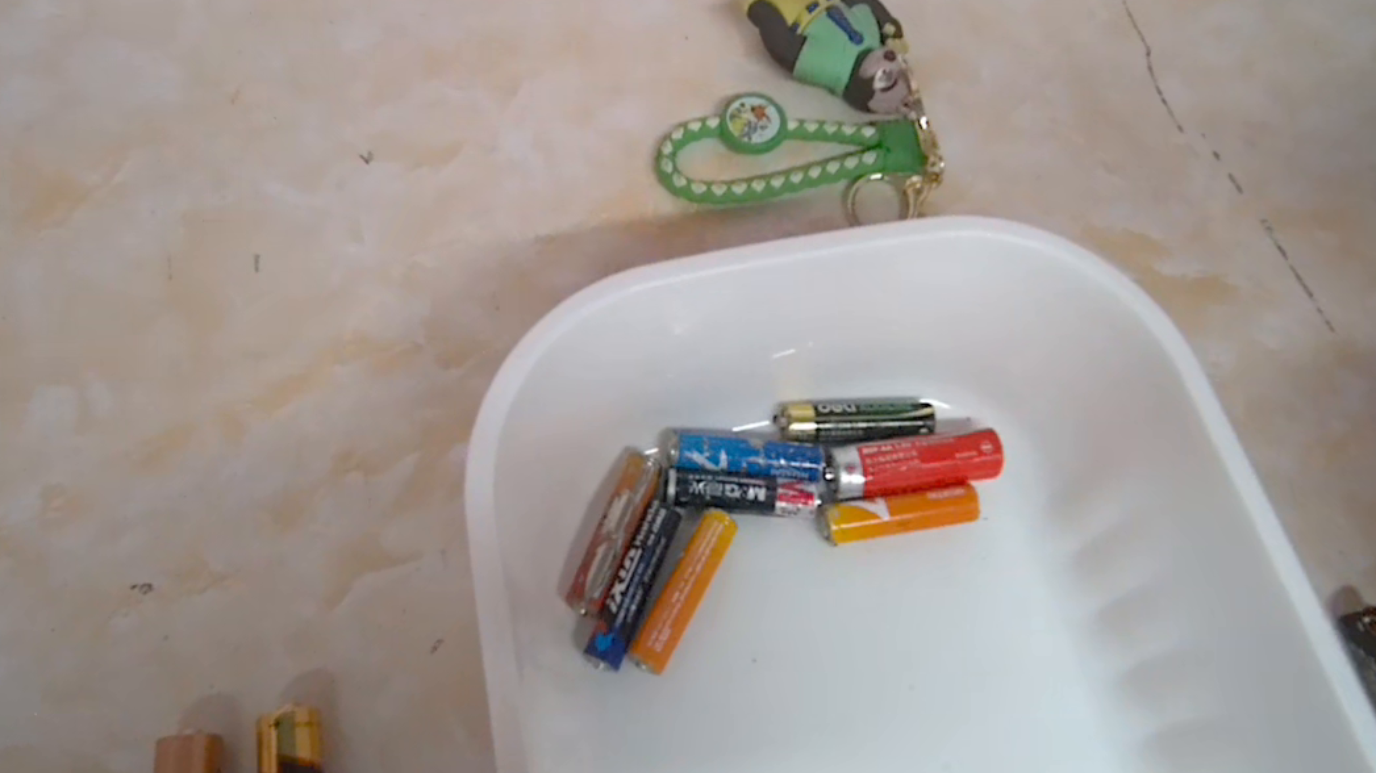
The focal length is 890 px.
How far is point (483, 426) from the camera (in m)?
0.18
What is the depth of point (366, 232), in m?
0.28
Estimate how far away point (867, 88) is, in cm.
29.7
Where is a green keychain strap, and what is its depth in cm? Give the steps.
Pixel: (750, 125)
Endpoints: (654, 164), (914, 122)
Apparent span = √((914 - 654)² + (164 - 122)²) = 263 px
True span ≈ 8.9 cm
Depth = focal length × true span / apparent span = 890 × 8.9 / 263 = 30.1 cm
